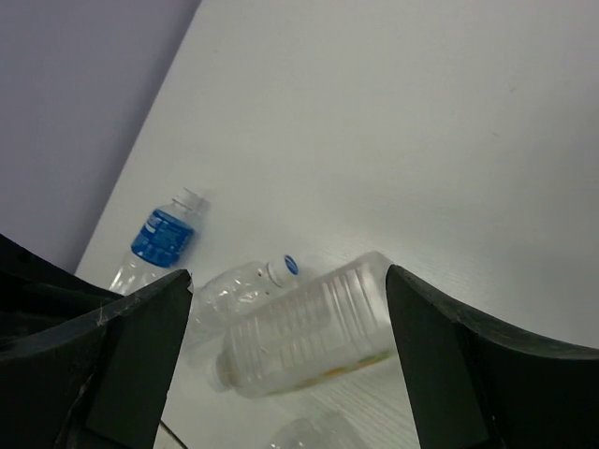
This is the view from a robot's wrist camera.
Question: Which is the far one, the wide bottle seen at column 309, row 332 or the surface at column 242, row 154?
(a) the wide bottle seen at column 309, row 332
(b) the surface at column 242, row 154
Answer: (b)

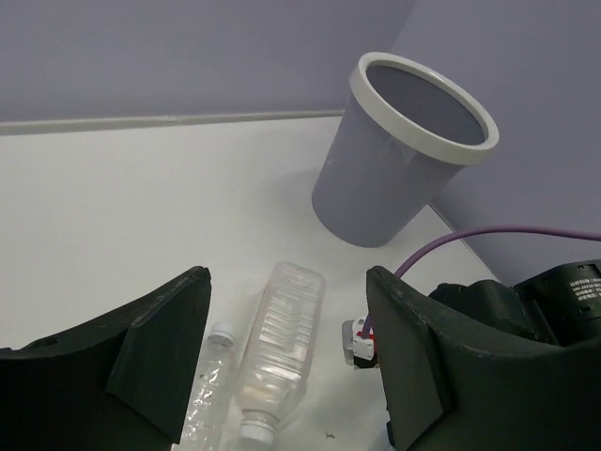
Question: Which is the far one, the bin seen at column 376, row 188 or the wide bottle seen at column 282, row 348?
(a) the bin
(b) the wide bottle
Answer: (a)

